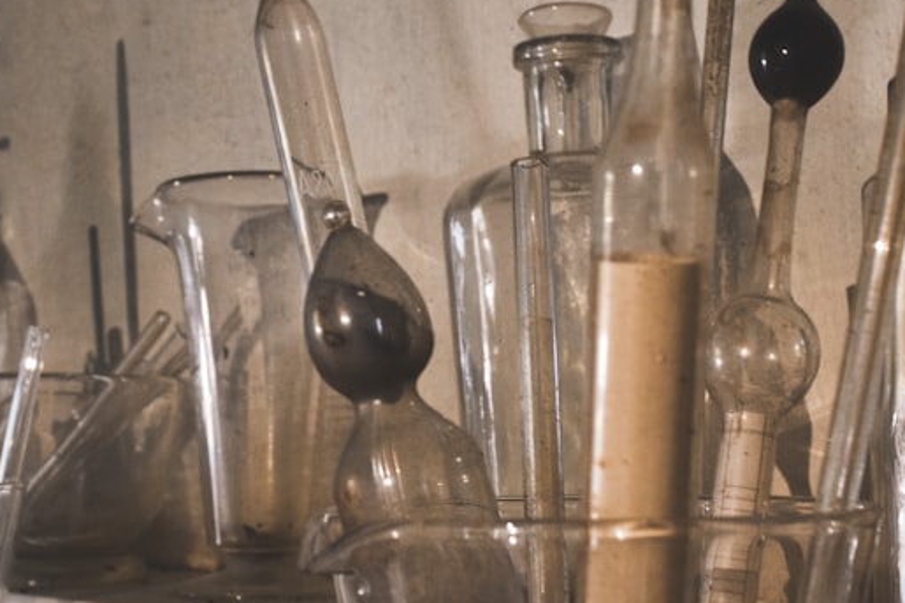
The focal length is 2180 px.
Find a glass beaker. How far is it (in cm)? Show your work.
Position in the image: (252, 375)
Opposite edges: (224, 174), (280, 593)
Size in pixels = sqrt((280 - 224)^2 + (593 - 174)^2) = 423 px
Physical size ≈ 16.9 cm
Depth = focal length * physical size / size in pixels = 2180 * 16.9 / 423 = 87.1 cm
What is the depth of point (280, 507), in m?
0.86
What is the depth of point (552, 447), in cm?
69.6
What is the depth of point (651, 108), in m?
0.47
